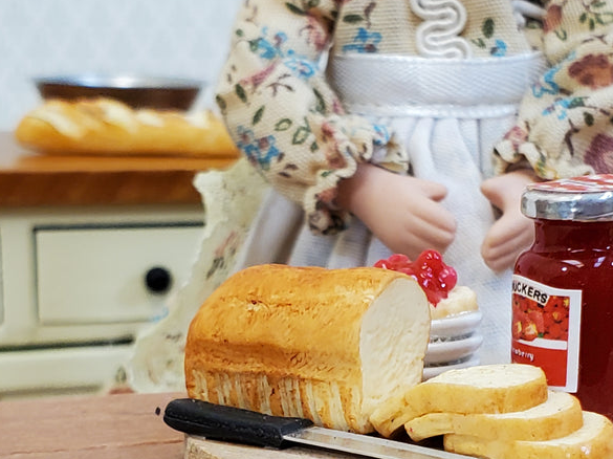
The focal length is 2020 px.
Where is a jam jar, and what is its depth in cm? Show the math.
Pixel: (578, 289)
Edge pixels: (574, 178), (584, 408)
Span in pixels = √((584 − 574)² + (408 − 178)²) = 230 px
Physical span ≈ 1.6 cm
Depth = focal length × physical span ÷ span in pixels = 2020 × 1.6 ÷ 230 = 14.1 cm
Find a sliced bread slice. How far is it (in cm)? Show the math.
Pixel: (505, 423)
Edge pixels: (403, 428), (582, 416)
Span in pixels = √((582 − 403)² + (428 − 416)²) = 179 px
Physical span ≈ 1.2 cm
Depth = focal length × physical span ÷ span in pixels = 2020 × 1.2 ÷ 179 = 13.5 cm
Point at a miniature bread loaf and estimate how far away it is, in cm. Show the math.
Pixel: (308, 342)
Edge pixels: (183, 353), (425, 334)
Span in pixels = √((425 − 183)² + (353 − 334)²) = 243 px
Physical span ≈ 1.7 cm
Depth = focal length × physical span ÷ span in pixels = 2020 × 1.7 ÷ 243 = 14.1 cm
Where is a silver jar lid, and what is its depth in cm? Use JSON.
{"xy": [582, 199], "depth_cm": 14.0}
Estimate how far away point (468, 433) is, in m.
0.136
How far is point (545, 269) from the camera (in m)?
0.143
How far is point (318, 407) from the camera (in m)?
0.141
